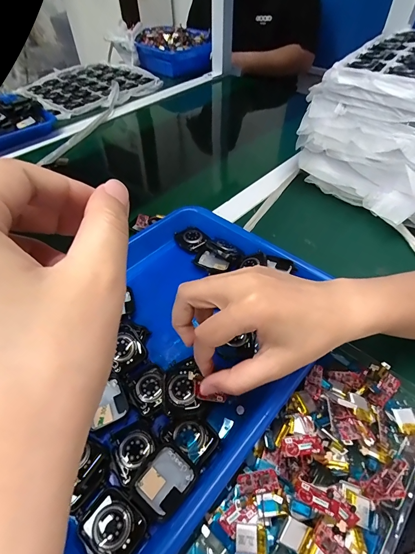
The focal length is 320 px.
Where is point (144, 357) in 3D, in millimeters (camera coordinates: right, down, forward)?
(-59, 74, 298)

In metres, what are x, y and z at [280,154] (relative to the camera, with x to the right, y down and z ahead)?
(0.320, -0.539, 1.417)

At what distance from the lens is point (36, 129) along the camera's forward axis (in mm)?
648

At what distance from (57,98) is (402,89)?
747 mm

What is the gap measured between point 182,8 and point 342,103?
148.3cm

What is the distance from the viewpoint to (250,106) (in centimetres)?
122.6

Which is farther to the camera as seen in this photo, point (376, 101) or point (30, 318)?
point (376, 101)

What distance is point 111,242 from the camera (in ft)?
0.377

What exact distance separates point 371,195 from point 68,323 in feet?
1.545

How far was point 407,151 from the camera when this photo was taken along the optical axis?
399 mm

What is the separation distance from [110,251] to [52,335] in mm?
37

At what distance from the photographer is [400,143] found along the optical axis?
402 millimetres

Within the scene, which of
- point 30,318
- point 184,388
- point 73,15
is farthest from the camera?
point 73,15

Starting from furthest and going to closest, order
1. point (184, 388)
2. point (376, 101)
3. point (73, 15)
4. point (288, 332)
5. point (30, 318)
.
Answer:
point (73, 15) > point (376, 101) > point (184, 388) > point (288, 332) > point (30, 318)

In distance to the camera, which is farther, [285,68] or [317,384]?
[285,68]

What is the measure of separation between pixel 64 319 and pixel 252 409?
21.9 cm

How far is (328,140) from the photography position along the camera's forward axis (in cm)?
45.9

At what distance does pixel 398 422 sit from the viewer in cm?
28.0

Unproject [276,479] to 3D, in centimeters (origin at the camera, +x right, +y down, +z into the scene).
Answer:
(5.1, 15.1, 24.0)

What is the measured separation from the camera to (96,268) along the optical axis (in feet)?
0.342

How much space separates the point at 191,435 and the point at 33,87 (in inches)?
38.02

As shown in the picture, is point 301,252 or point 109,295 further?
point 301,252

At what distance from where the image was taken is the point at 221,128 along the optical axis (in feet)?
3.174
